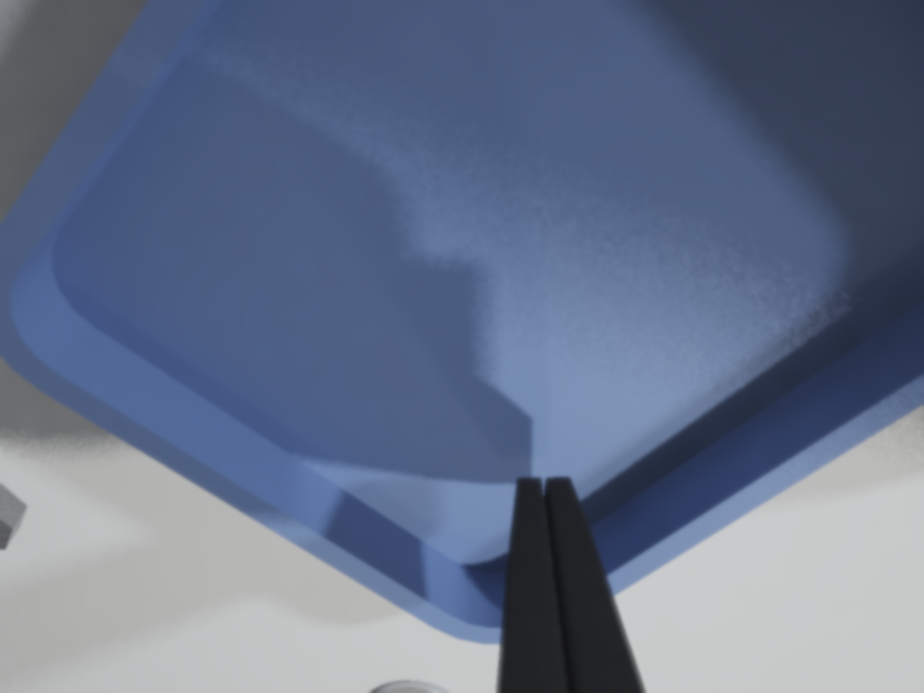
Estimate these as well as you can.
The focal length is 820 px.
For the next grasp on the tray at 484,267, shift left or shift right?
=> Left.
What's the camera depth reading for the tray? No need to be exact.
=> 137 mm.
Q: lateral offset of the surface at 674,315 from the end effector's fingertips. No need to be exact.
=> Right: 22 mm.
distance left right from fingers to the surface at 855,119? No need to be exact.
=> Right: 44 mm.
What's the horizontal offset of the surface at 877,478 from the tool tip in this view? No need to be exact.
=> Right: 69 mm.
What's the forward offset of the surface at 855,119 from the fingertips along the tool axis? No need to be exact.
=> 11 mm.
